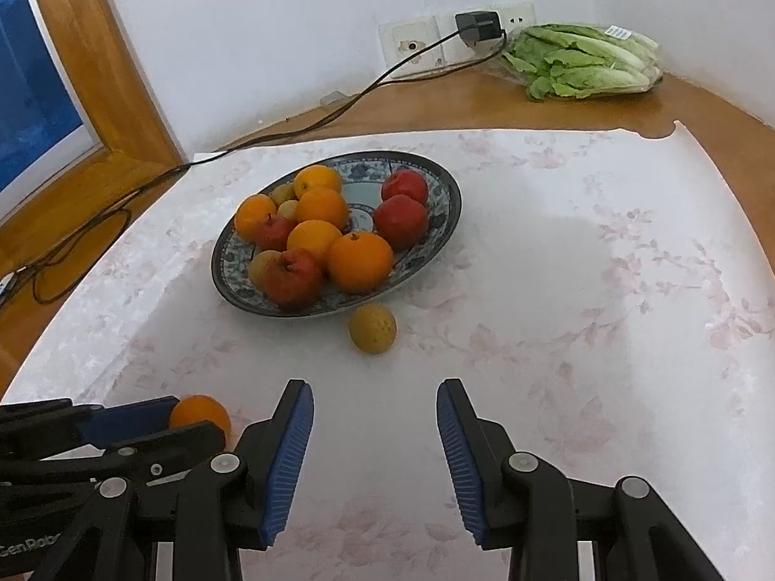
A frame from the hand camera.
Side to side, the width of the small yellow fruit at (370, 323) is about 1 inch.
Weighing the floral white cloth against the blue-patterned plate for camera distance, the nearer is the floral white cloth.
